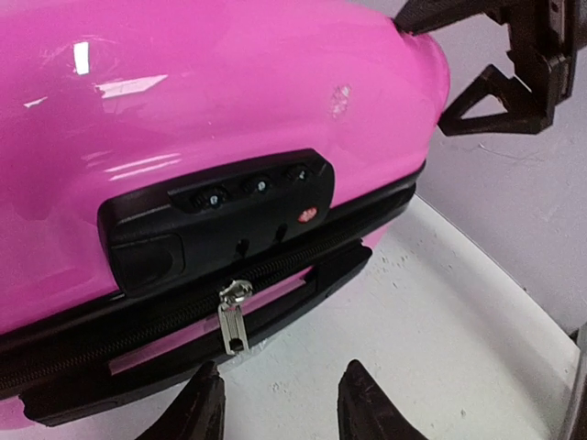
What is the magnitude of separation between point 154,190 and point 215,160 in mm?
22

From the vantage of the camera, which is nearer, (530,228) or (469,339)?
(469,339)

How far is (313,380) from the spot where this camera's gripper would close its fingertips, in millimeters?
147

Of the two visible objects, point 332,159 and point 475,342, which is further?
point 475,342

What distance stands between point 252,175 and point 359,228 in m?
0.098

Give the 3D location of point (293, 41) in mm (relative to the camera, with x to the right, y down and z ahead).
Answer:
(3, -58, 94)

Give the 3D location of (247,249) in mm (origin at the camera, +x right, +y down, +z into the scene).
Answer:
(-13, 12, 108)

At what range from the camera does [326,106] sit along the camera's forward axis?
0.114 metres

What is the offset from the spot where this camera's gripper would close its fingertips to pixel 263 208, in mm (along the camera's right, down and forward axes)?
(-6, -55, 8)

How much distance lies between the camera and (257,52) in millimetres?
88

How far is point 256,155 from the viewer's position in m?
0.104

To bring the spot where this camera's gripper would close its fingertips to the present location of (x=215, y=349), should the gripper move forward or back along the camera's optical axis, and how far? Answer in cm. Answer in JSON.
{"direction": "forward", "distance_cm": 5.3}

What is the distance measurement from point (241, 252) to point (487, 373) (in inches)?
11.41

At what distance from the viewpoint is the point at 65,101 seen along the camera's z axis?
6.0cm

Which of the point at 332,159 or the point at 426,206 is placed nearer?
the point at 332,159

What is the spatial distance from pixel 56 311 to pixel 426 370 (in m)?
0.276

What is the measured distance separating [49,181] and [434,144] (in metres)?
0.481

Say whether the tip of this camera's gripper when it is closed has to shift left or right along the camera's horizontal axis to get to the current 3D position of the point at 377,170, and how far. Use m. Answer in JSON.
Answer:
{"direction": "right", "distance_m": 0.051}

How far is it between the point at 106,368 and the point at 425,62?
215 millimetres

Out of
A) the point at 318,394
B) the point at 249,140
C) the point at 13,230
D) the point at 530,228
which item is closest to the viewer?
the point at 13,230

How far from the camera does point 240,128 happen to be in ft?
0.316

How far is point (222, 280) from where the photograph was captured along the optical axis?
0.413ft

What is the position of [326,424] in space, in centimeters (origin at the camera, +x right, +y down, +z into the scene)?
(2.9, 15.3, 19.2)

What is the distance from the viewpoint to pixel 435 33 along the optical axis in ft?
1.236

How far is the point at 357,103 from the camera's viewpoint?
0.124 metres

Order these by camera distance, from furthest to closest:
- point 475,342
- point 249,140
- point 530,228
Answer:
1. point 530,228
2. point 475,342
3. point 249,140

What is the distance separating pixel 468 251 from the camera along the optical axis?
1.224 feet
